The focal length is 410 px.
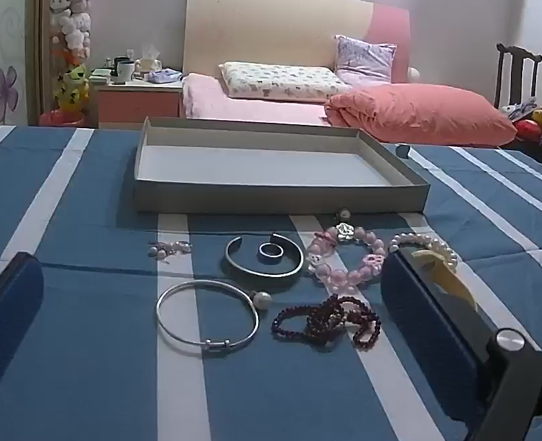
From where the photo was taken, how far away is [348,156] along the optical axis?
59.7 cm

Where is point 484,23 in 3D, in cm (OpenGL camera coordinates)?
(174.5, 142.4, -261.7)

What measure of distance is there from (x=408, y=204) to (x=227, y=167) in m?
0.224

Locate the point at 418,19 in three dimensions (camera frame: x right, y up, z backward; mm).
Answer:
(1081, 1338, -2476)

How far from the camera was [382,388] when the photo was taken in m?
0.242

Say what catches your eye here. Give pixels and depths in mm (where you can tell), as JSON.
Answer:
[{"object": "pink bead bracelet", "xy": [345, 258]}, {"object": "wide silver cuff", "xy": [264, 255], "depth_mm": 348}, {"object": "thin silver bangle", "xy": [207, 315]}, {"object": "dark red bead string", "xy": [326, 320]}, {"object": "shallow grey tray", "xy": [276, 198], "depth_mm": 405}]

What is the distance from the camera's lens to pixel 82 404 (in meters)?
0.195

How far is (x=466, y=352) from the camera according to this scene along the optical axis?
73 mm

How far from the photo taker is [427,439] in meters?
0.207

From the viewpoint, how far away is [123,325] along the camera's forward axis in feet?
0.842

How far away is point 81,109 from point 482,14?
296.4cm

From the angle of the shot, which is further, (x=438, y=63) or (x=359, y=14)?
(x=438, y=63)

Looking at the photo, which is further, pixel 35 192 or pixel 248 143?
pixel 248 143

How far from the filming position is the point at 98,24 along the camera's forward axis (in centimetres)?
200.9

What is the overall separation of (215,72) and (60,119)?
3.081 ft

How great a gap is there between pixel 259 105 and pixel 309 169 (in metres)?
1.415

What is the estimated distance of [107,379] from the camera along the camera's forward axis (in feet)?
0.708

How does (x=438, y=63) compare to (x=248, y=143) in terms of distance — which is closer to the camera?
(x=248, y=143)
